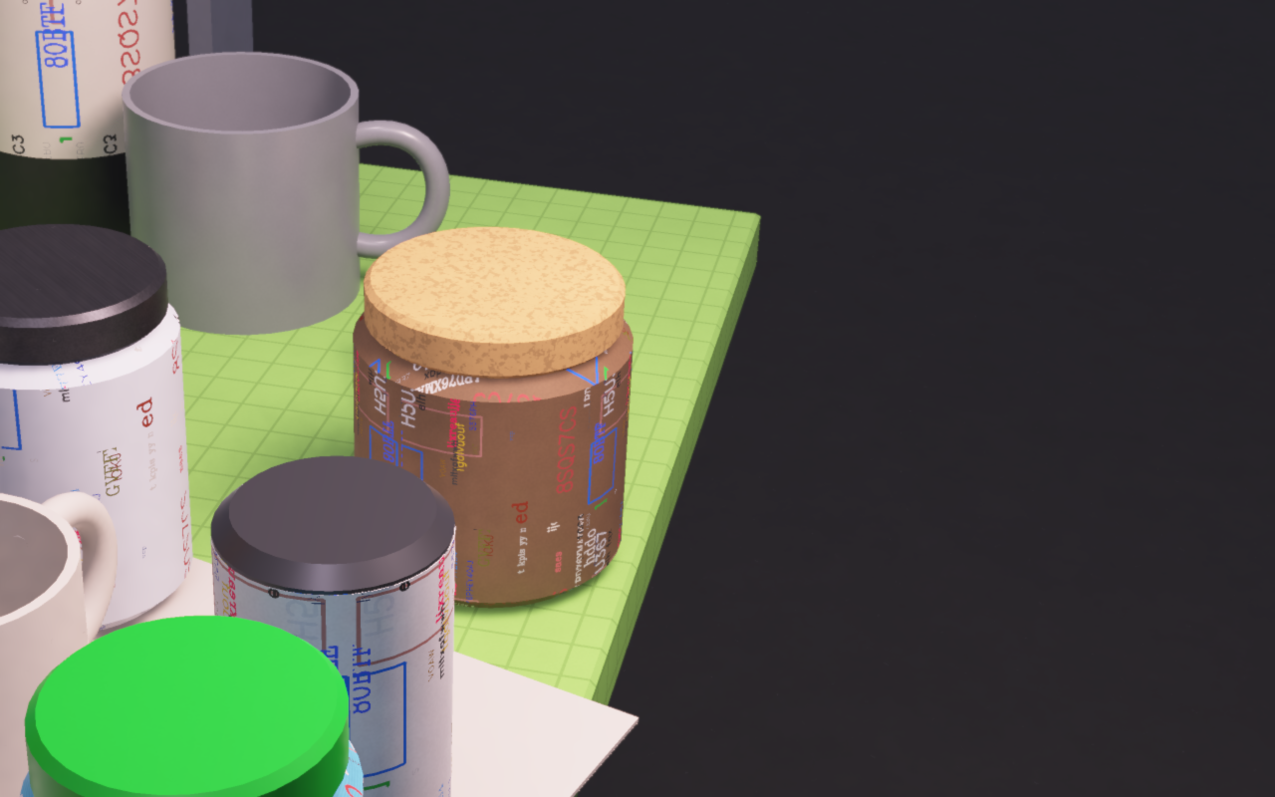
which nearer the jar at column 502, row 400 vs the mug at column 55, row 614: the mug
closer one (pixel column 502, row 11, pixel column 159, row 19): pixel column 159, row 19
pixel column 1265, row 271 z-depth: 303.0 cm
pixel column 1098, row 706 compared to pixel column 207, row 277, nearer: pixel column 207, row 277
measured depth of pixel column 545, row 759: 59.3 cm
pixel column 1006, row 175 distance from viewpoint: 330.1 cm
